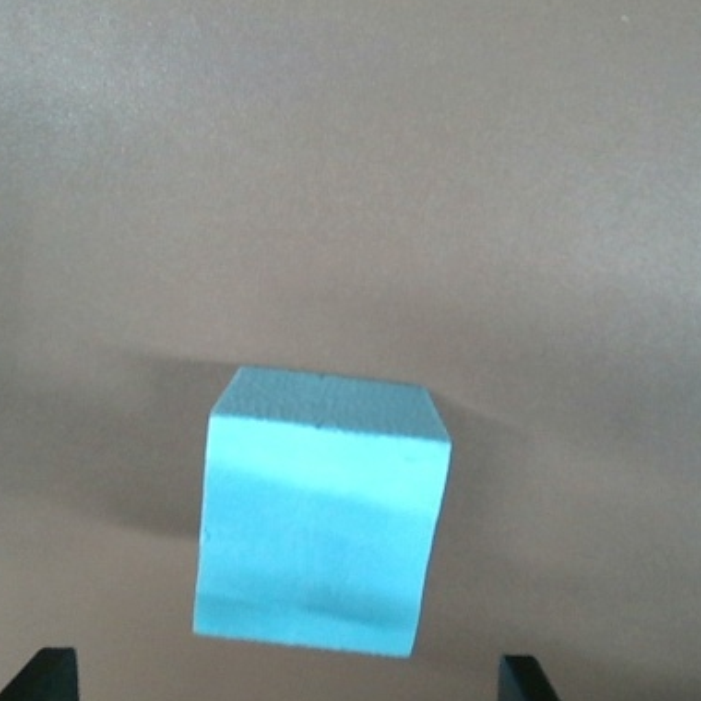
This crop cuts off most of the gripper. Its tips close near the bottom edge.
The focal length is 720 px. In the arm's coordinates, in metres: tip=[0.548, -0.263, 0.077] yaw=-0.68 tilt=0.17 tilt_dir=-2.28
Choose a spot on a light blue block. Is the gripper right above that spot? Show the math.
Light blue block: pixel (325, 467)
Where the gripper would land: (295, 634)
Gap right in the image ≈ 0.009 m
Gap up in the image ≈ 0.046 m
Image right, in the arm's axes = (cos(yaw), sin(yaw)) = (cos(-0.68), sin(-0.68)) = (0.778, -0.629)
Image up, in the arm's axes = (-sin(yaw), cos(yaw)) = (0.629, 0.778)
Move = gap right × image right + gap up × image up = 0.009 × (0.778, -0.629) + 0.046 × (0.629, 0.778) = (0.036, 0.030) m
Goal = tip + move = (0.548, -0.263) + (0.036, 0.030) = (0.584, -0.233) m
Length of the move = √(0.036² + 0.030²) = 0.047 m
Lined up (within 0.02 m)? 0.047 ≥ 0.02, so no
